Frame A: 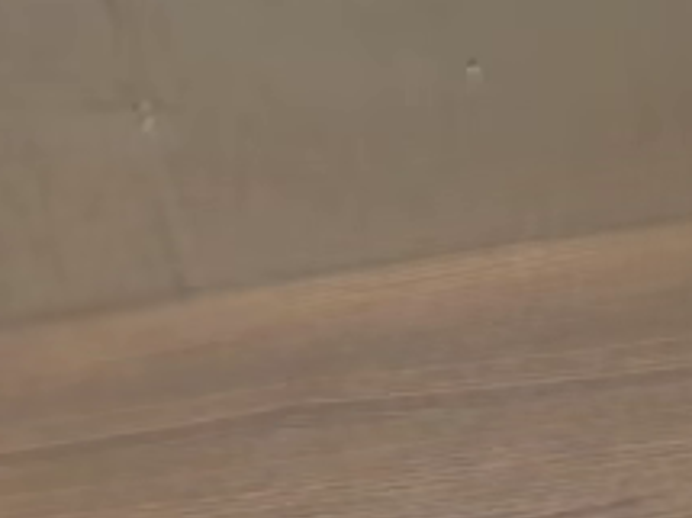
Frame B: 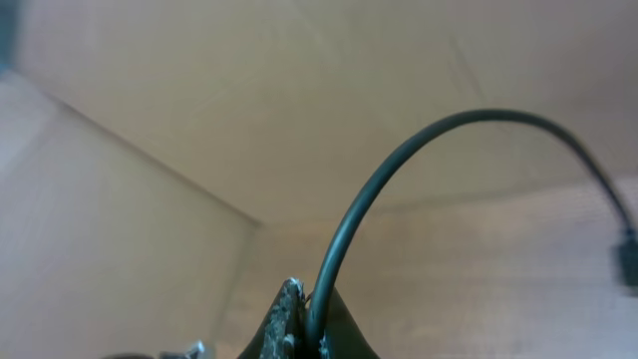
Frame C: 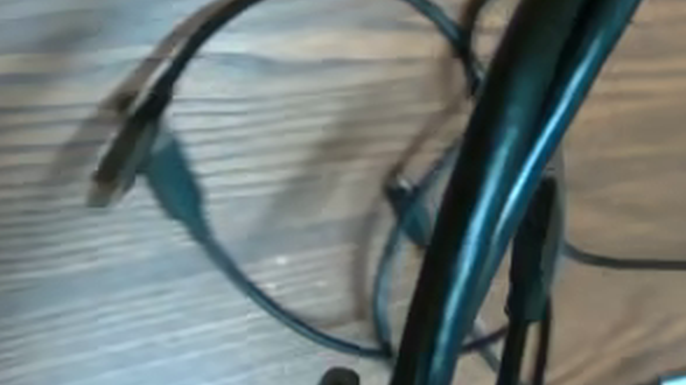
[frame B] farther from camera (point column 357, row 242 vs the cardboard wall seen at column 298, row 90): point column 357, row 242
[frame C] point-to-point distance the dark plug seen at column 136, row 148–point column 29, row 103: 3.5 centimetres
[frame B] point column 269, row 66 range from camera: 48.8 centimetres
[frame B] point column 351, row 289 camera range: 73.5 centimetres
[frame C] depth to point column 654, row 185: 35.0 centimetres
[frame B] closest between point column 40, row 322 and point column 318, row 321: point column 318, row 321
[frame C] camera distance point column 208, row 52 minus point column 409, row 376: 18.3 centimetres
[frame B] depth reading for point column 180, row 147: 78.8 centimetres
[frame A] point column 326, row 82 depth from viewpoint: 60.5 centimetres
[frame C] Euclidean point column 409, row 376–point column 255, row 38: 20.4 centimetres
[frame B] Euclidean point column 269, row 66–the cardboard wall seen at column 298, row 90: 5.8 centimetres
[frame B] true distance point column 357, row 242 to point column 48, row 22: 74.5 centimetres
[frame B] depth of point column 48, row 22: 54.4 centimetres
